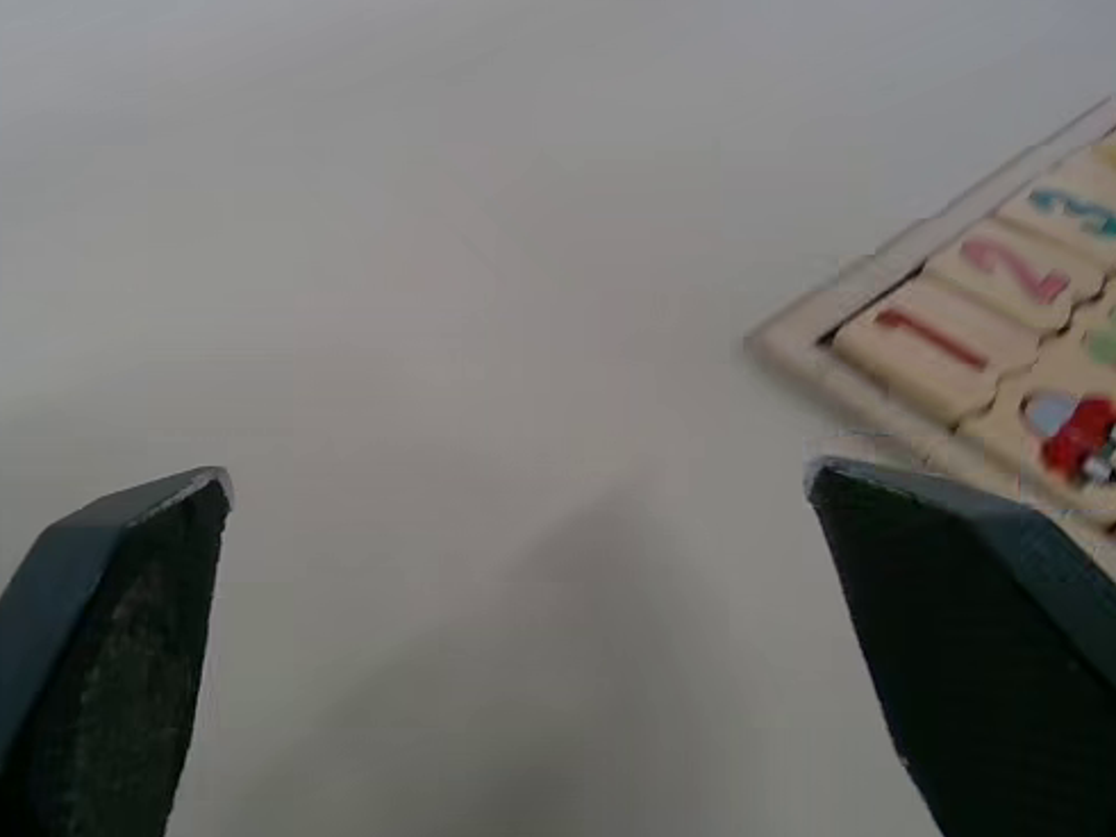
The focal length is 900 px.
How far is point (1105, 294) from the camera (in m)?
0.19
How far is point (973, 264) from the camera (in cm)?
19.1
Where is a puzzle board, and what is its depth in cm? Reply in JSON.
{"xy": [996, 337], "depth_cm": 17.4}
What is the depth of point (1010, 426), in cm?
15.6
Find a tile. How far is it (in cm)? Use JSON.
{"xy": [942, 349], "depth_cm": 17.0}
